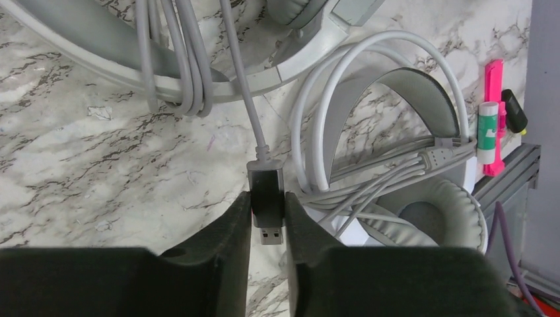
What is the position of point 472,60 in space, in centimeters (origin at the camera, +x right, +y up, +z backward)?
(22.1, 11.8, -32.9)

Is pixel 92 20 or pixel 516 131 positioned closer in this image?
pixel 92 20

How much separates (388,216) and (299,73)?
4.71 inches

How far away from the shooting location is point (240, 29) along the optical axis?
185 millimetres

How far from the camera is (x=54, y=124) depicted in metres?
0.149

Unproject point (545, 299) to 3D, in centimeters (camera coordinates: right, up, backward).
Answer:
(50.8, -26.6, -54.8)

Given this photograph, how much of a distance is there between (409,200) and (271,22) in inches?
7.98

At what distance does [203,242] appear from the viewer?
0.262 feet

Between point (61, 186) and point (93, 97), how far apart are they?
53mm

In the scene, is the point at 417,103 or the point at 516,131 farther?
the point at 516,131

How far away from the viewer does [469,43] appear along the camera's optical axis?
1.046ft

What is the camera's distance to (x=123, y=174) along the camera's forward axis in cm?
17.2

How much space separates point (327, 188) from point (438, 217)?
130 millimetres

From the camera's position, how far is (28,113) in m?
0.143

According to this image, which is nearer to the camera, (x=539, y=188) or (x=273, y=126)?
(x=273, y=126)

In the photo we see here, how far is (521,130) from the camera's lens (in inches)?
15.85

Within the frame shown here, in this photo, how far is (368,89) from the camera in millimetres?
257
